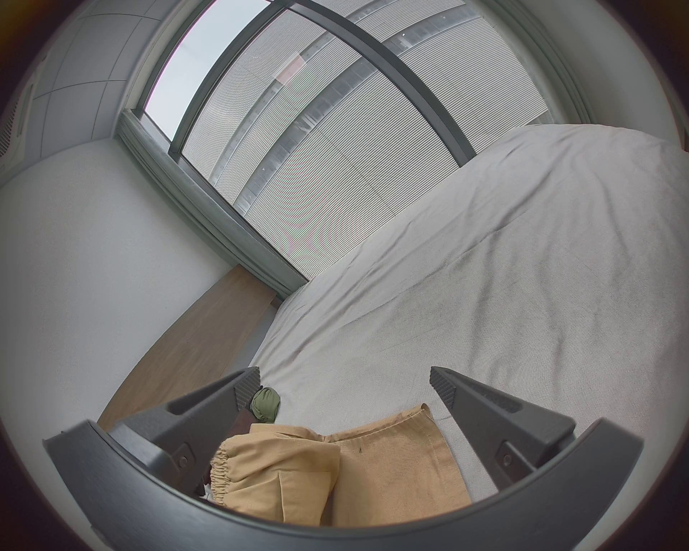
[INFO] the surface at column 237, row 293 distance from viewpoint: 47.4 inches
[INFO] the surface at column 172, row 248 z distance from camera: 40.6 inches
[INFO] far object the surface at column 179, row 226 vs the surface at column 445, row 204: the surface at column 179, row 226
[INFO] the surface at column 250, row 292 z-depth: 50.6 inches
